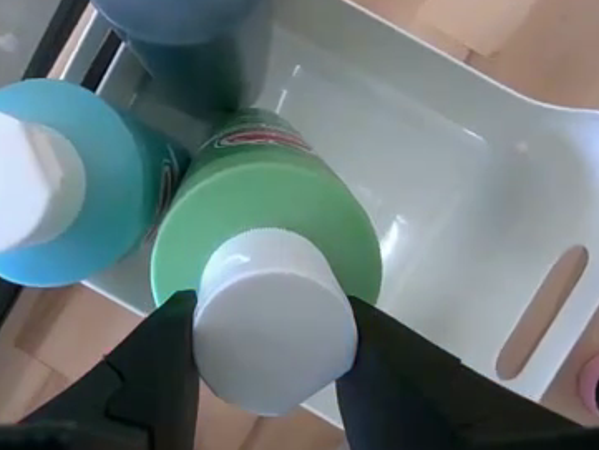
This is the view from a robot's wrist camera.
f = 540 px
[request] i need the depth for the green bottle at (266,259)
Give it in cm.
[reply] The green bottle at (266,259) sits about 8.9 cm away.
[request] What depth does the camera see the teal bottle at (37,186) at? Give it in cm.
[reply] About 9.3 cm from the camera.
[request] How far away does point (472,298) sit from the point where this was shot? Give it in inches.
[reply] Maybe 10.2 in.
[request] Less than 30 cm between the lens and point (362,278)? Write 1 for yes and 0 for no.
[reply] 1
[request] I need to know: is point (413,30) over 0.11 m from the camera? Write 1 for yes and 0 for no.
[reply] 1
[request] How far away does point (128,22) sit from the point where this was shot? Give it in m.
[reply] It's about 0.121 m away.
